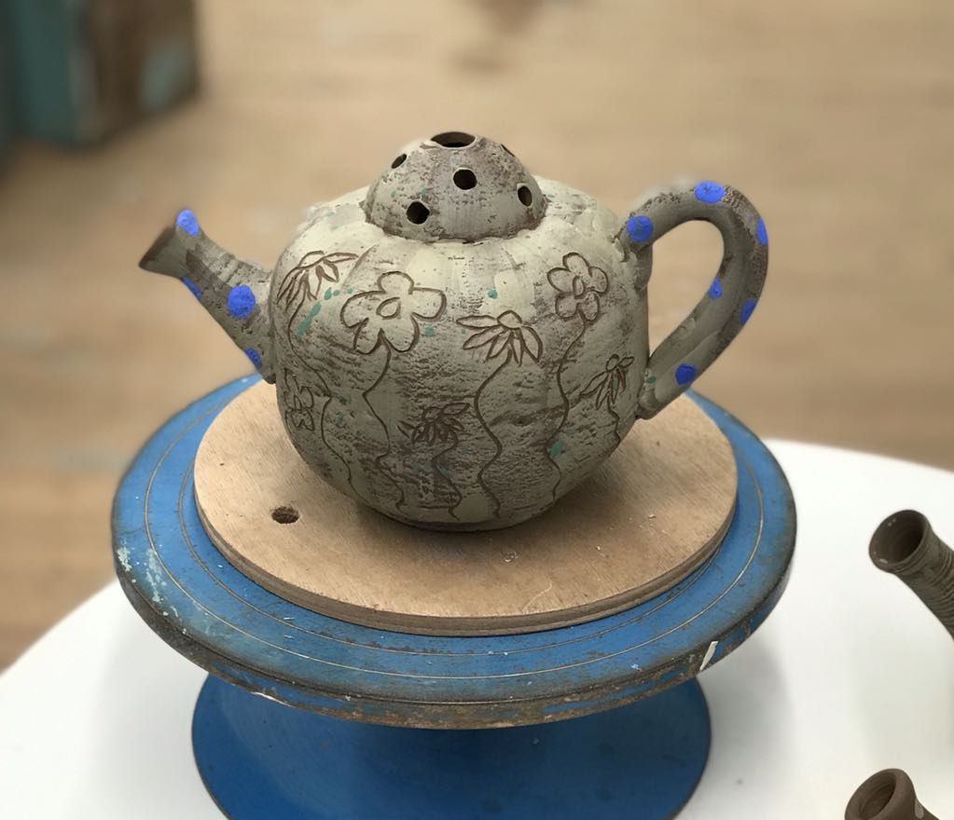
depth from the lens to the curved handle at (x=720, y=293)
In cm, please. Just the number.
81.9
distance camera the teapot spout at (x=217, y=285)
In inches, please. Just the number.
32.8
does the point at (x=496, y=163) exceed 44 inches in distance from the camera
no
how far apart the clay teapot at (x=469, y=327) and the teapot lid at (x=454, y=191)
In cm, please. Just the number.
5.8
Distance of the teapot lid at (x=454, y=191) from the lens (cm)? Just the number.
78.4
